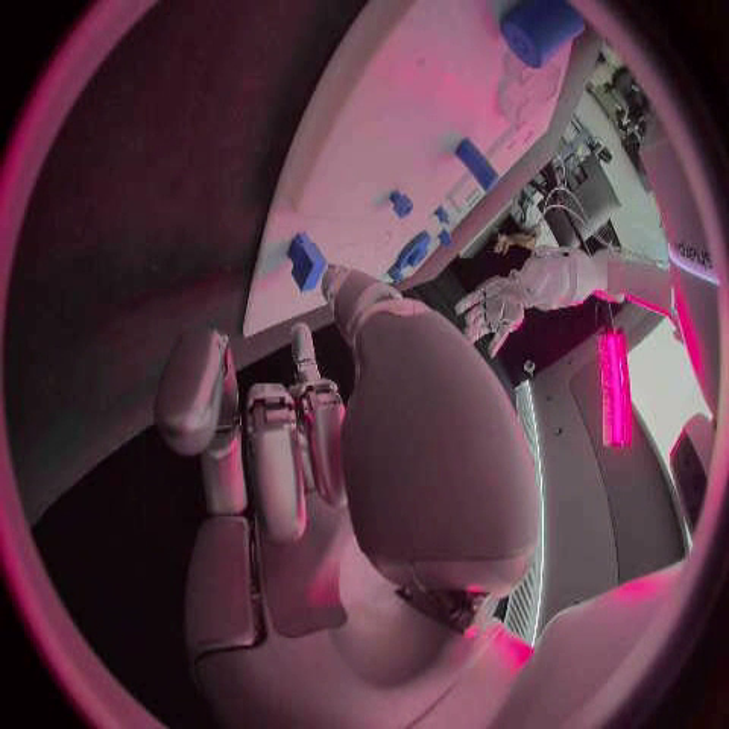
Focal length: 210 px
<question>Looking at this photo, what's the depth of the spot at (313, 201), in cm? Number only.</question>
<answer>8.6</answer>
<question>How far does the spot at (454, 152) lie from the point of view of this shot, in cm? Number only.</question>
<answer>11.8</answer>
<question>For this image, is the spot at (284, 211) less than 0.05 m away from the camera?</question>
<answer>nope</answer>
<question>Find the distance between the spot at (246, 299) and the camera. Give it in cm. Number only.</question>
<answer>13.9</answer>
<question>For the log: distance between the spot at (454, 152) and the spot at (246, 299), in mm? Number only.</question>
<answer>187</answer>
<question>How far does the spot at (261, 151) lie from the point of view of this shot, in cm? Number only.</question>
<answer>6.5</answer>
